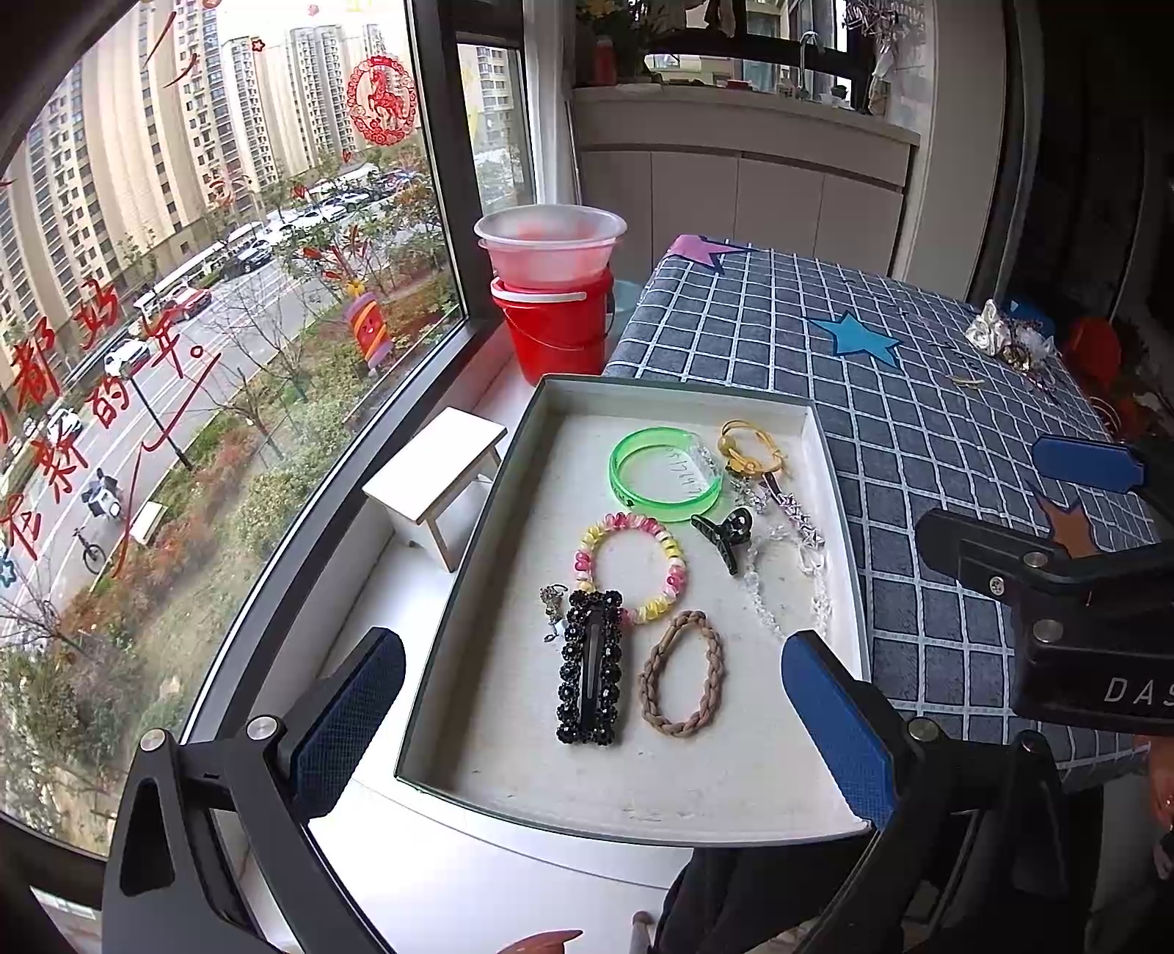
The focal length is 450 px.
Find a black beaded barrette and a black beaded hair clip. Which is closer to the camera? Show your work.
Black beaded barrette: pixel (588, 690), depth ≈ 20.2 cm
Black beaded hair clip: pixel (727, 534), depth ≈ 25.0 cm
Depths: 20.2 < 25.0
Answer: black beaded barrette
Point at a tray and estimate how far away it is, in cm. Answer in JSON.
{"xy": [748, 780], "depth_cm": 17.6}
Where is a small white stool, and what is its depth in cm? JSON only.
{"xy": [454, 448], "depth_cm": 87.7}
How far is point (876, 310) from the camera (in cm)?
48.6
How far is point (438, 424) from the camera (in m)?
0.930
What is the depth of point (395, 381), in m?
1.018
